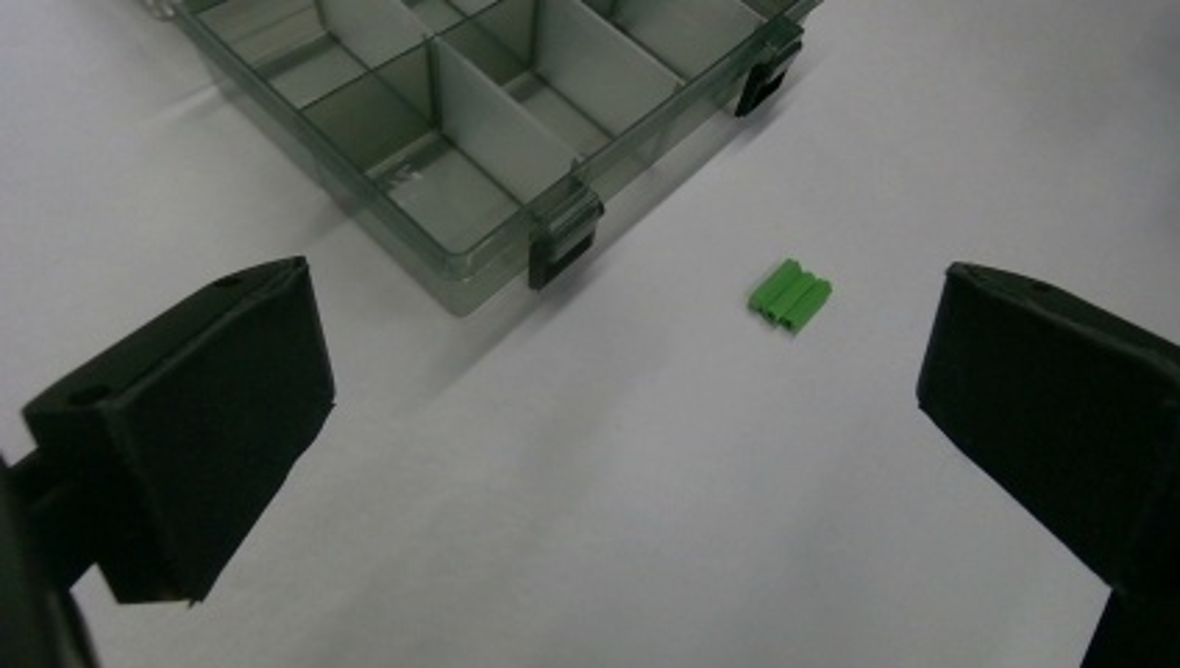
| the small green ribbed block est. width | 0.8 inches |
| depth to the small green ribbed block | 8.2 inches |
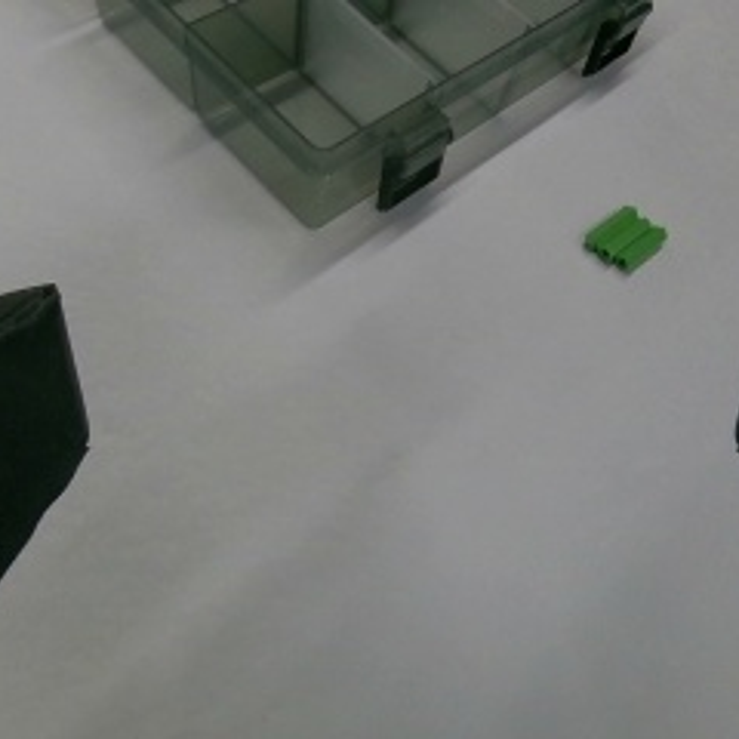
| the green block est. width | 0.8 inches |
| depth to the green block | 9.4 inches |
